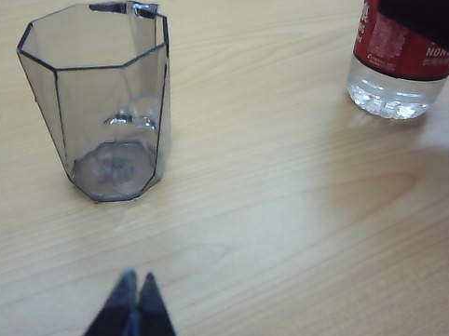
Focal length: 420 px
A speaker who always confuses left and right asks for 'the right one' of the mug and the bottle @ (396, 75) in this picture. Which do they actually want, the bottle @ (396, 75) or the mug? the mug
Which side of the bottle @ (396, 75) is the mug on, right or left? left
